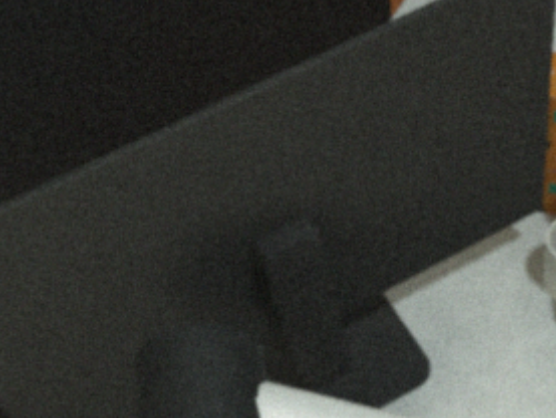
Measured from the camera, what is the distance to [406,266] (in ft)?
3.892

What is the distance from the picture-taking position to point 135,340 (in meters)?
1.057

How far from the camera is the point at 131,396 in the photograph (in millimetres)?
1120

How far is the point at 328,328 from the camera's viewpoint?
3.770 feet

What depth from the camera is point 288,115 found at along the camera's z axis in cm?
93.5

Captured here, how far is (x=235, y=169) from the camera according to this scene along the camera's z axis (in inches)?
37.50
